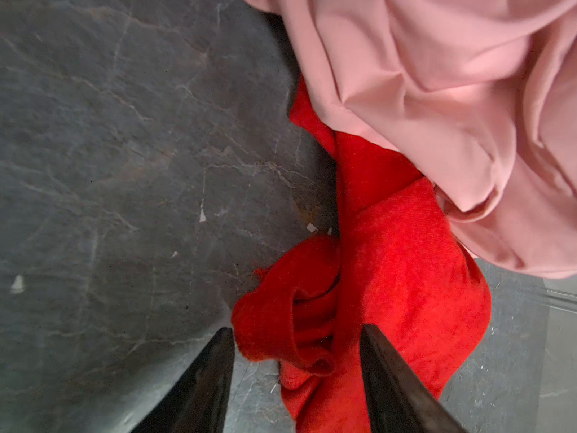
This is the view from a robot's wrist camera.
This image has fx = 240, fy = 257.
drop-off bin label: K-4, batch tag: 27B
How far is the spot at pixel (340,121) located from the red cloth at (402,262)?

I get 6.3 centimetres.

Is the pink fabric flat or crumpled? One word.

Crumpled

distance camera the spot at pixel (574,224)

Roughly 9.0 centimetres from the viewpoint.

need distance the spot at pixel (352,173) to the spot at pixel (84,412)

Best guess: 12.5 centimetres.

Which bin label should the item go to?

Bin K-4

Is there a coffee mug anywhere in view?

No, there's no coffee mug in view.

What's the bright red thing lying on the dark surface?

It's a piece of red fabric.

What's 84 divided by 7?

84 divided by 7 is 12.

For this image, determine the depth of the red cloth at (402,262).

About 10.3 centimetres from the camera.

